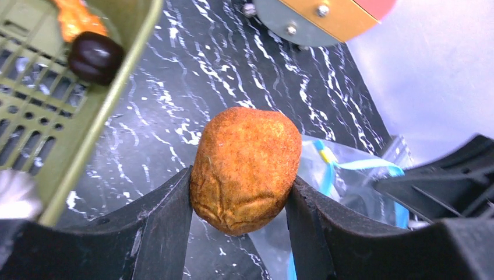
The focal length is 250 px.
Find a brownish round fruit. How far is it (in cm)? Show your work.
Pixel: (247, 157)
Endpoints: (228, 233), (260, 110)
Apparent size = sqrt((260 - 228)^2 + (233 - 110)^2) = 127 px
Physical size: about 5.9 cm
Distance from the camera = focal length * physical size / apparent size = 250 * 5.9 / 127 = 11.6 cm
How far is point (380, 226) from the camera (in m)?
0.07
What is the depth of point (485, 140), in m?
0.25
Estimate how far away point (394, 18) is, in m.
0.61
